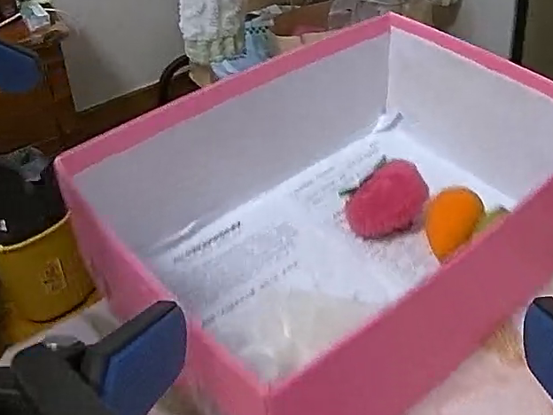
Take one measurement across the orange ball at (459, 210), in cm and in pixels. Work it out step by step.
Real size ≈ 4.5 cm
Endpoints: (427, 239), (478, 195)
Size in the image = √((478 - 427)² + (239 - 195)²) = 67 px
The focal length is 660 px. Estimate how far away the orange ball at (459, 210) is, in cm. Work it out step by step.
Distance = focal length · real size / size in the image = 660 · 4.5 / 67 = 44.3 cm
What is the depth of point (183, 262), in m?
0.432
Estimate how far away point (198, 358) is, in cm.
27.7
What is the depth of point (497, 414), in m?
0.347
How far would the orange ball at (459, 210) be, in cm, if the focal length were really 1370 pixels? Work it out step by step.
Distance = focal length · real size / size in the image = 1370 · 4.5 / 67 = 92.0 cm
